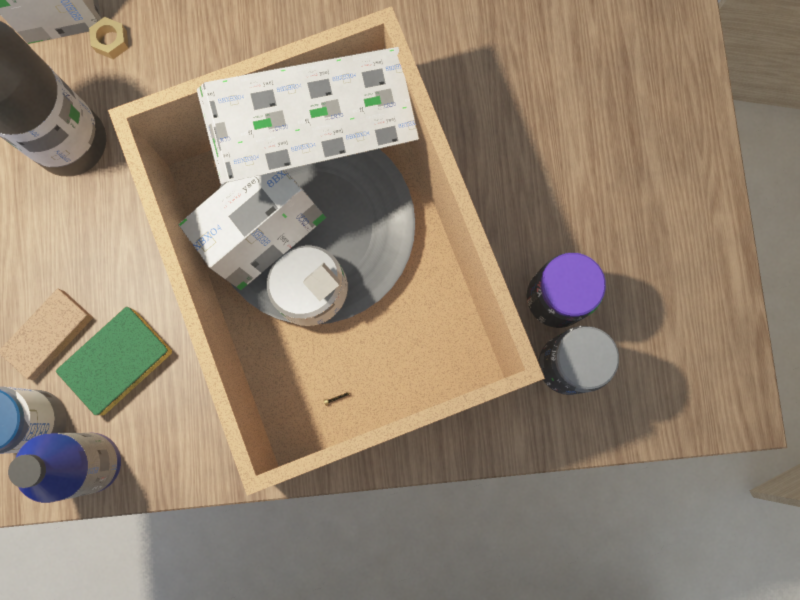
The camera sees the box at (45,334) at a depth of one hundred one centimetres.
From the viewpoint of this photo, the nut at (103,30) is one hundred seven centimetres away.
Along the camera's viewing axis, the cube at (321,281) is ninety-five centimetres out.
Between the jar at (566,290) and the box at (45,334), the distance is fifty-seven centimetres.
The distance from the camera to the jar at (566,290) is ninety-four centimetres.
